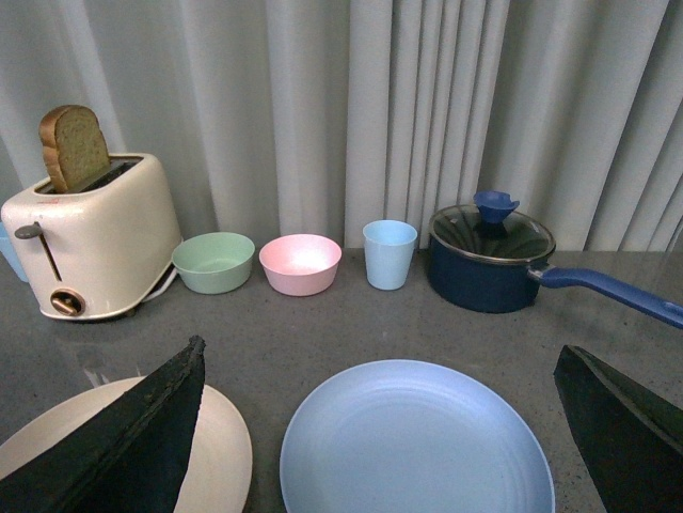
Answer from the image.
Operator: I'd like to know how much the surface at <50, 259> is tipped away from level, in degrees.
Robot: 89
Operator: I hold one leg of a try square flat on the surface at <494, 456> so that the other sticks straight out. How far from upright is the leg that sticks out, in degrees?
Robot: 12
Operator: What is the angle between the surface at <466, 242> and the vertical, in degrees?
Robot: 88
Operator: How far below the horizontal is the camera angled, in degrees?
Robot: 31
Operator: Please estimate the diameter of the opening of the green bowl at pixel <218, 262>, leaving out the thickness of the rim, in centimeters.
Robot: 10.8
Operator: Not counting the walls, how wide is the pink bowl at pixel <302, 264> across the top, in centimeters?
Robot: 10.4
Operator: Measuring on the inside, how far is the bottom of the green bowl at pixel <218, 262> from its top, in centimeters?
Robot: 3.7
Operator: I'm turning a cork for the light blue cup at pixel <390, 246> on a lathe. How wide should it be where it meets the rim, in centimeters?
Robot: 7.0
